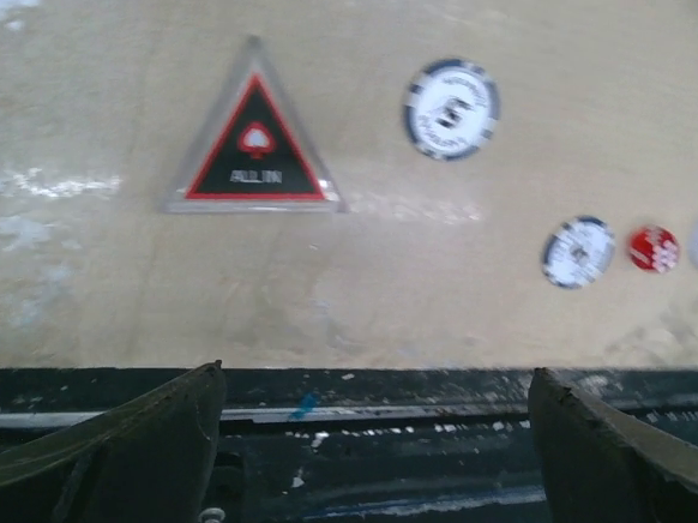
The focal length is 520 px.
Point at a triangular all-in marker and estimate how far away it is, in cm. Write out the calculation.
Position in the image: (253, 169)
Endpoints: (252, 37), (254, 210)
Apparent span = sqrt((254 - 252)**2 + (210 - 37)**2) = 173 px
Actual span ~ 6.2 cm
Distance from the camera = focal length * actual span / apparent span = 520 * 6.2 / 173 = 18.6 cm
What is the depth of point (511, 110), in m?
0.22
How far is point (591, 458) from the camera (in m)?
0.10
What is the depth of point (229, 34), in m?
0.18
